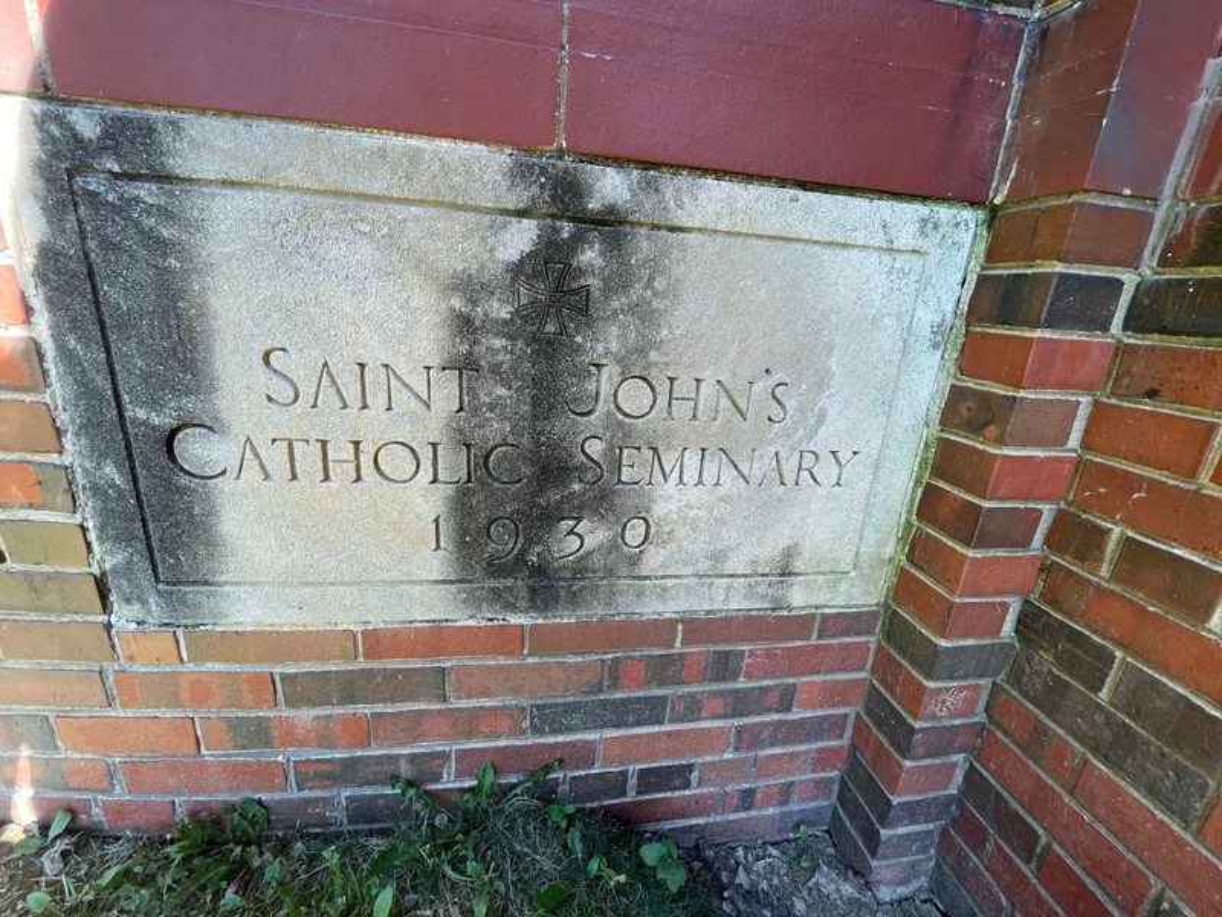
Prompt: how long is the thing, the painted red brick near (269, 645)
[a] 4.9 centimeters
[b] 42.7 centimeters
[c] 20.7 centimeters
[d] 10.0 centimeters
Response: [c] 20.7 centimeters

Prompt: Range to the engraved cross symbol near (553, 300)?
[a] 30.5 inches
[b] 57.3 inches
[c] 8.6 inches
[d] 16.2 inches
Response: [a] 30.5 inches

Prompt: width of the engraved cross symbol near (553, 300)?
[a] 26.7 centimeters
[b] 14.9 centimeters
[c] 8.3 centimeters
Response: [c] 8.3 centimeters

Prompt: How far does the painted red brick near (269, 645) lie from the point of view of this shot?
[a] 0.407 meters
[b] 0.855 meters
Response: [b] 0.855 meters

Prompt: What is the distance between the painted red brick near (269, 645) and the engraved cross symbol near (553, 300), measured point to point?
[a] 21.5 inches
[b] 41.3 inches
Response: [a] 21.5 inches

